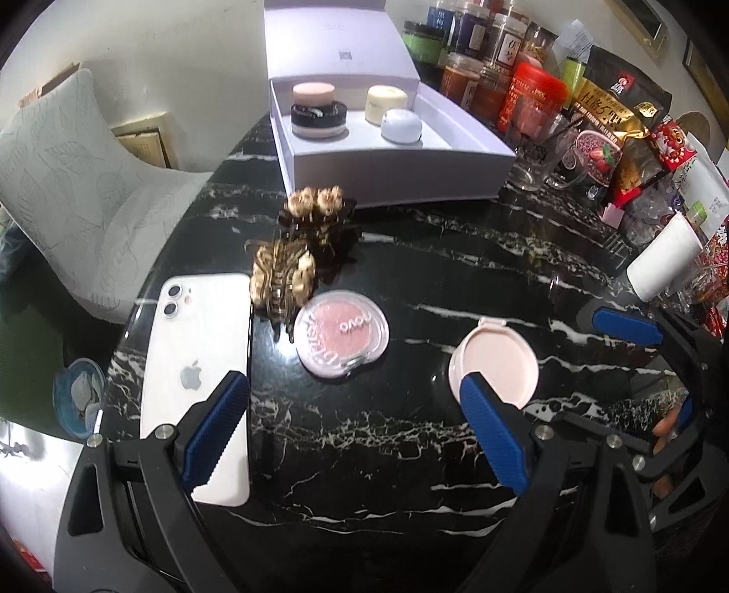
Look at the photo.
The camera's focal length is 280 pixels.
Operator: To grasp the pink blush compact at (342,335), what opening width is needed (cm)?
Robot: 6
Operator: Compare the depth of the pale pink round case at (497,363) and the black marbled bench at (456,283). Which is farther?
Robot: black marbled bench
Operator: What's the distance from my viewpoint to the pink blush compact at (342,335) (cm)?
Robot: 16
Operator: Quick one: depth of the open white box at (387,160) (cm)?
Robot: 20
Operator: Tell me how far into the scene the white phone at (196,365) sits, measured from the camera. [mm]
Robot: 144
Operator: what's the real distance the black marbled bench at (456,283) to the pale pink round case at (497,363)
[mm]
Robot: 74
